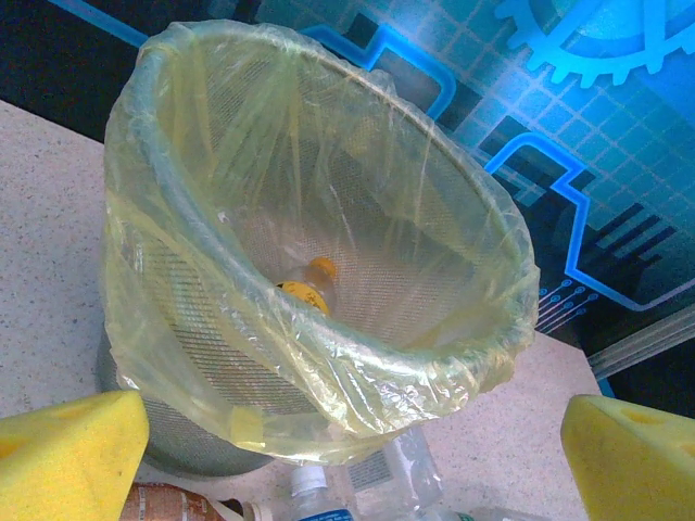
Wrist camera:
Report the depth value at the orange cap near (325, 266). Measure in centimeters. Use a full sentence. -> Looking through the camera, the orange cap near (325, 266) is about 44.3 cm away.
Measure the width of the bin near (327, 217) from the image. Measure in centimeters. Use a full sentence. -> The estimated width of the bin near (327, 217) is 25.6 cm.
